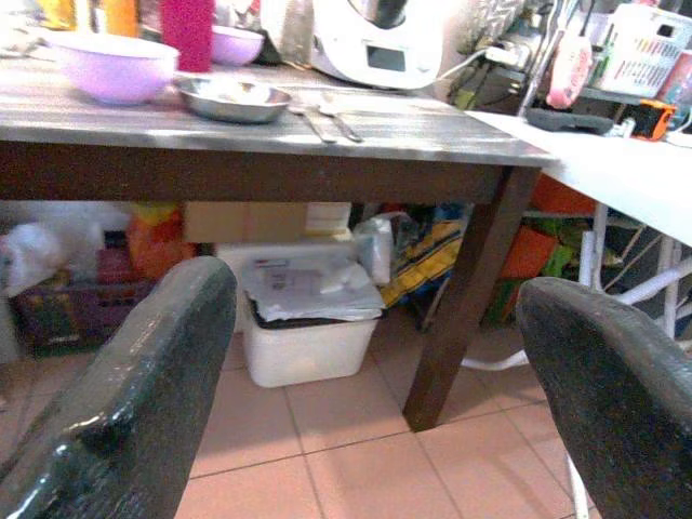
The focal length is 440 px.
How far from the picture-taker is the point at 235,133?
53.2cm

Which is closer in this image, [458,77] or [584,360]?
[584,360]

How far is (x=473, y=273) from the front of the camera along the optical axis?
852mm

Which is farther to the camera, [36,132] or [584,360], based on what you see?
[36,132]

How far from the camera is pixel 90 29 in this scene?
89.3cm

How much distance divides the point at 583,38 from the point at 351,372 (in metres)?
1.00

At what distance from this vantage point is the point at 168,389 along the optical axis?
6.6 cm

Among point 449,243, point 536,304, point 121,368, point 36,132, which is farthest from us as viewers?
point 449,243

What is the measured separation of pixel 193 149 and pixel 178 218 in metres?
0.62

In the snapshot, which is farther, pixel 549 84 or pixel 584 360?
pixel 549 84

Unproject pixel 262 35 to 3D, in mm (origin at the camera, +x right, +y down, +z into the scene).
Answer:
(-201, -520, 1014)

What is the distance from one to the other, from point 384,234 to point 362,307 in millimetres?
226

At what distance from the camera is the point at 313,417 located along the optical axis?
3.517 ft

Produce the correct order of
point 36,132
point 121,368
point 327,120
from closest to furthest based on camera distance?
point 121,368, point 36,132, point 327,120

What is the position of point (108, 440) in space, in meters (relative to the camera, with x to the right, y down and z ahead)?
(-0.030, 0.023, 0.055)

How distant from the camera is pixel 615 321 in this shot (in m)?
0.07

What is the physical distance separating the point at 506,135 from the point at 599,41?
59.7 centimetres

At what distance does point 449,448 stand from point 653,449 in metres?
1.10

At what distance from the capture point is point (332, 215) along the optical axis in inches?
48.29

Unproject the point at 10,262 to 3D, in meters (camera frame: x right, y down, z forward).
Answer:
(-0.754, 0.007, 0.972)

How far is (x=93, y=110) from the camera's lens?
0.52m

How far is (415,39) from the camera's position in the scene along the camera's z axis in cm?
99.7

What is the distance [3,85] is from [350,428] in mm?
920
